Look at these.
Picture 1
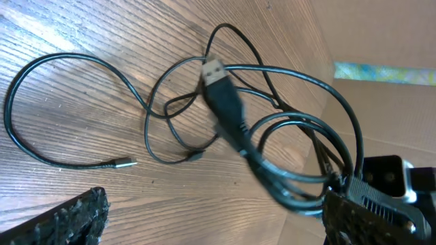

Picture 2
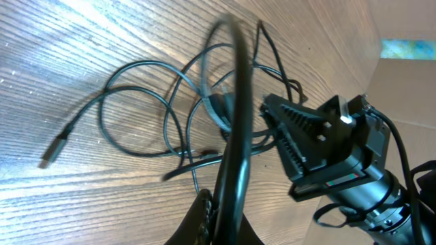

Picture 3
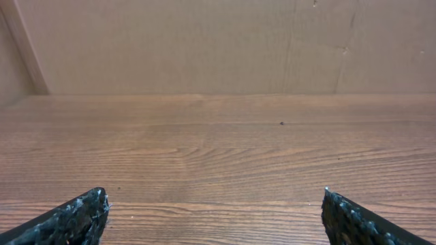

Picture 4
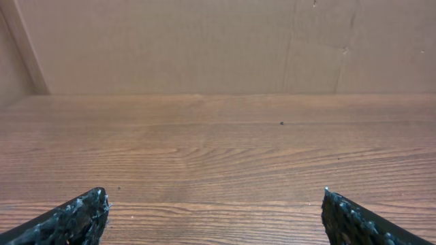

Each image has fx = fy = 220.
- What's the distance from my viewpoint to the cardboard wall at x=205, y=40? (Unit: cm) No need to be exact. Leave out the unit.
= 56
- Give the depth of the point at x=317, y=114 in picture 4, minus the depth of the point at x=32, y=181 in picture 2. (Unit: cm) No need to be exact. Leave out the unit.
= 29
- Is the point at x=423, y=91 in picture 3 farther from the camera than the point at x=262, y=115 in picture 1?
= yep
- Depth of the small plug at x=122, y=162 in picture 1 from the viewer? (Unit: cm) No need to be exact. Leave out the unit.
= 28
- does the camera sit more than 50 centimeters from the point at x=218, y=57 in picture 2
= nope
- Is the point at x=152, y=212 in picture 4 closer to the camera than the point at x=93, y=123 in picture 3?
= yep
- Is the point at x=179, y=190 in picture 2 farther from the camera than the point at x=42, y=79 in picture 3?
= nope
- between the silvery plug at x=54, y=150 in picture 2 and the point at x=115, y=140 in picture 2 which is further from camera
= point at x=115, y=140 in picture 2
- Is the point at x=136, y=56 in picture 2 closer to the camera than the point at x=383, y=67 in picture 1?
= yep
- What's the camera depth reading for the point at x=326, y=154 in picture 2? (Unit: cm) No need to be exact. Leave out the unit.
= 19
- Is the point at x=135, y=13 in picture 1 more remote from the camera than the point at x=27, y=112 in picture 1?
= yep
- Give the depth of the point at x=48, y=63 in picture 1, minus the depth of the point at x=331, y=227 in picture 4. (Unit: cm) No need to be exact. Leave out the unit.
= 12
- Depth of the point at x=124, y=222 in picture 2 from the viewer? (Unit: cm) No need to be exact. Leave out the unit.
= 30
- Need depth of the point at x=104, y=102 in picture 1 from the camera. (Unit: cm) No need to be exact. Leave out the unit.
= 25
